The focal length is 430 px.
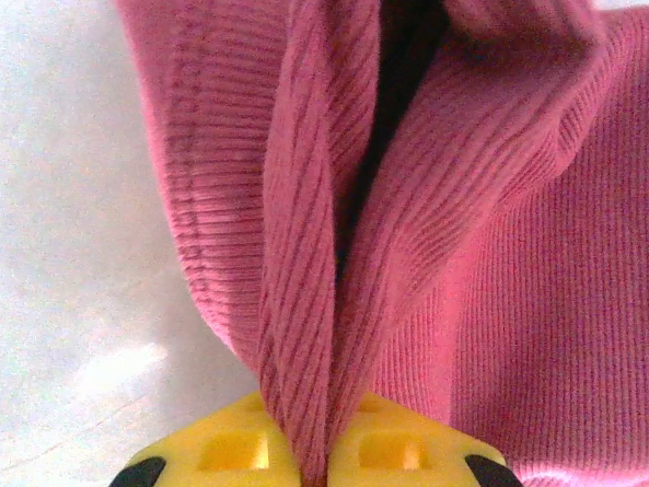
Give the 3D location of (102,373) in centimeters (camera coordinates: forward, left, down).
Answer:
(11.4, 6.1, 3.5)

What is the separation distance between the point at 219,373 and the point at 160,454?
0.069m

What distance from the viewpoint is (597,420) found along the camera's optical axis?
113 millimetres

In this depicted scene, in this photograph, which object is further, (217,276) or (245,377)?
(245,377)

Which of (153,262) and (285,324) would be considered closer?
(285,324)

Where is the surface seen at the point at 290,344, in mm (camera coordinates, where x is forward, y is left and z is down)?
(62, 5, 14)

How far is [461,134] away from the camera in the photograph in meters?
0.077

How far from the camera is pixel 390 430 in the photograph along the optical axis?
0.071 m

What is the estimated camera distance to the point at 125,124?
0.097 meters

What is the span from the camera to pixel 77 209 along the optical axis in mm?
98

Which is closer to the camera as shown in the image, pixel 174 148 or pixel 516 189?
pixel 174 148

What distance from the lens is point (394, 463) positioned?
7.1 cm

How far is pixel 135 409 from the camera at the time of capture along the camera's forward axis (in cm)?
12.2

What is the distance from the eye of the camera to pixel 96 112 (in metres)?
0.094

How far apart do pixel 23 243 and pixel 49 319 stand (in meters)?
0.020

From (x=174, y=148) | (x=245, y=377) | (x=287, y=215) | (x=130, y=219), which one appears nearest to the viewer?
(x=287, y=215)

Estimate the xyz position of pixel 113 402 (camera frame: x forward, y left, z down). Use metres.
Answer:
(0.118, 0.060, 0.045)

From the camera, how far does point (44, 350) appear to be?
10.5cm

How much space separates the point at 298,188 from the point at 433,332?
61 mm

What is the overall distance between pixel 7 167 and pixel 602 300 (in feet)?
0.489

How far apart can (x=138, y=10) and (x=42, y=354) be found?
0.279 feet

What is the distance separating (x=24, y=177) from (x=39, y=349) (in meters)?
0.044

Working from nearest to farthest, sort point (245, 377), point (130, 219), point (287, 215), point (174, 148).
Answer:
point (287, 215) → point (174, 148) → point (130, 219) → point (245, 377)
